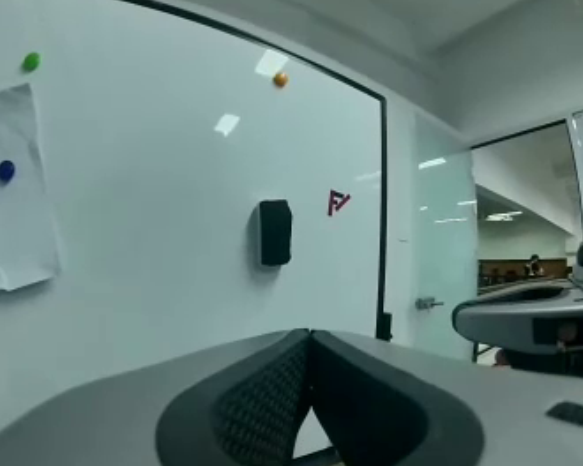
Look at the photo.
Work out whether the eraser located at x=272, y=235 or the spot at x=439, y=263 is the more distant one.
The spot at x=439, y=263 lies farther out.
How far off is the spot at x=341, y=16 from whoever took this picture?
176.0 cm from the camera.
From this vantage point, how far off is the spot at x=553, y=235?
Estimated at 229.1 cm.
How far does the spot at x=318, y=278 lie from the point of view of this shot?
Around 54.0 cm.
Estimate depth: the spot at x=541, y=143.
Around 171.7 cm.
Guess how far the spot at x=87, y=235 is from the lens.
About 35.3 cm.
